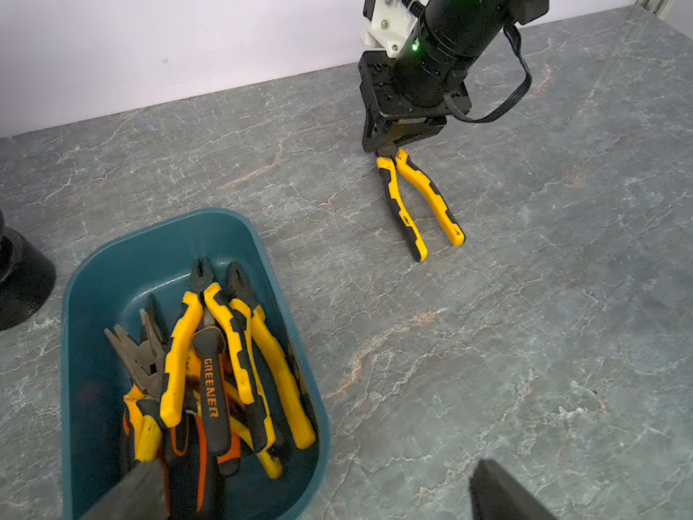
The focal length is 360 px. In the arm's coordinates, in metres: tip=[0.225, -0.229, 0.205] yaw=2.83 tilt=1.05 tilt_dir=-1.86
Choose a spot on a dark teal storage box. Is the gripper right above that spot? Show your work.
Dark teal storage box: at (126, 273)
Going straight down, the gripper lands at: (322, 512)
Offset right in the image ≈ -0.178 m
Offset up in the image ≈ 0.176 m
Image right, in the arm's axes = (cos(yaw), sin(yaw)) = (cos(2.83), sin(2.83)) = (-0.952, 0.307)
Image up, in the arm's axes = (-sin(yaw), cos(yaw)) = (-0.307, -0.952)
Move = offset right × image right + offset up × image up = -0.178 × (-0.952, 0.307) + 0.176 × (-0.307, -0.952) = (0.115, -0.222) m
Goal = tip + move = (0.225, -0.229) + (0.115, -0.222) = (0.340, -0.451) m
Length of the move = √(0.115² + (-0.222)²) = 0.250 m
Lined up (within 0.02 m)? 0.250 ≥ 0.02, so no
